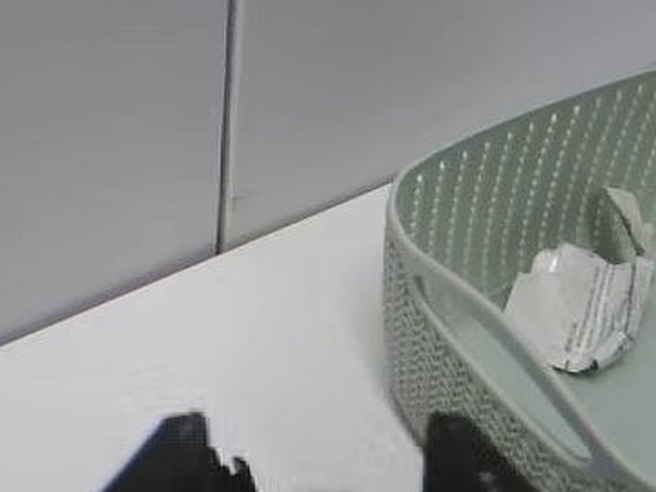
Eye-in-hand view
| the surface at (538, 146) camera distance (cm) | 35.7 |
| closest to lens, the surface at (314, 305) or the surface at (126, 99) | surface at (126, 99) |
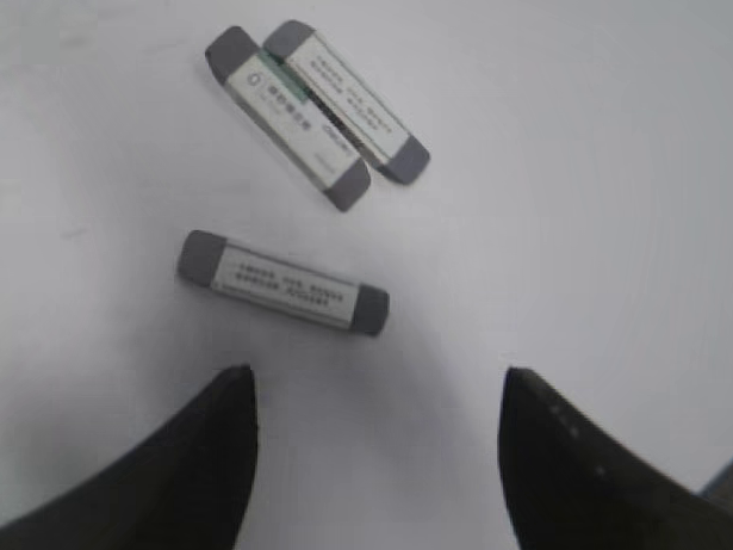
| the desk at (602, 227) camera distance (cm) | 23.2 |
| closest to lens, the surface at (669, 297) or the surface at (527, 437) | surface at (527, 437) |
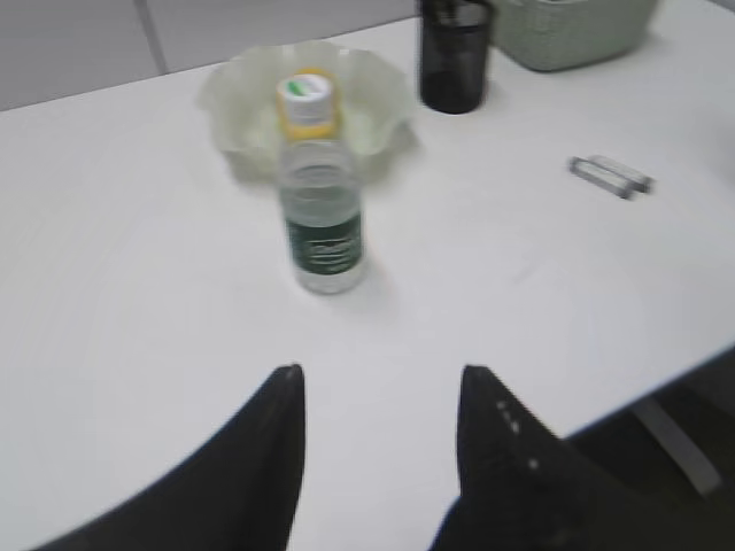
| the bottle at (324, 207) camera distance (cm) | 37.9 |
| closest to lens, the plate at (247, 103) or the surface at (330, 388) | surface at (330, 388) |
